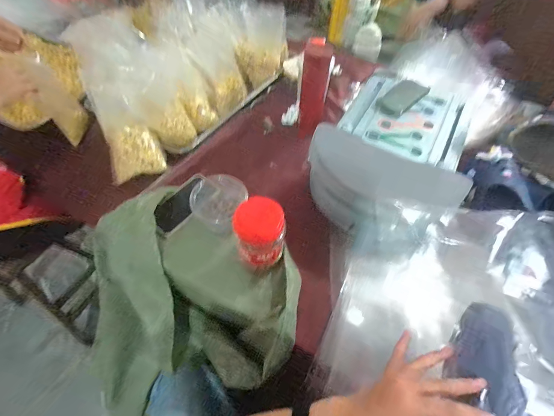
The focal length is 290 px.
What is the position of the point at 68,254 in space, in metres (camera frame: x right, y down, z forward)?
(-0.853, 0.188, 1.183)

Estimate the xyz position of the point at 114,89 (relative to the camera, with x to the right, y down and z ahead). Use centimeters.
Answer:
(-34.3, -24.9, 61.0)

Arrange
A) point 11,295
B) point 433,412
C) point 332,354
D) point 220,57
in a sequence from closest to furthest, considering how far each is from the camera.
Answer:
point 433,412, point 332,354, point 220,57, point 11,295

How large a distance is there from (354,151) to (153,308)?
0.508m

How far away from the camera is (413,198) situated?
0.566m

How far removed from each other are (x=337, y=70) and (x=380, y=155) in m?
0.537

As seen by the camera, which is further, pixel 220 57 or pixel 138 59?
pixel 220 57

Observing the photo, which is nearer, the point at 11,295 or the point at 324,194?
the point at 324,194

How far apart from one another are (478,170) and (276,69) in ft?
1.992

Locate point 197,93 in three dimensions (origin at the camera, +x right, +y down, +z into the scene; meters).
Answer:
(-0.199, -0.287, 0.725)

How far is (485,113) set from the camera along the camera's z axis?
76.4 cm

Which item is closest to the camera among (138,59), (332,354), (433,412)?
(433,412)

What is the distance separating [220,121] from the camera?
2.529 feet

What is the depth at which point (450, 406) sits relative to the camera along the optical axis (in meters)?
0.296

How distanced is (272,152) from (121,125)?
1.144 feet

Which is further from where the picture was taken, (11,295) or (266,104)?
(11,295)

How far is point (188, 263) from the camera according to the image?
1.902ft

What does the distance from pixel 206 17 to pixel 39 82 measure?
471 millimetres

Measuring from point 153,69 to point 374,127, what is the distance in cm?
52.8

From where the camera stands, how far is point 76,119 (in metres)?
0.746

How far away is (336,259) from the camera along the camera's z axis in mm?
583

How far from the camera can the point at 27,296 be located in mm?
1046

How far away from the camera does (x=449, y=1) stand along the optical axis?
99.3 cm
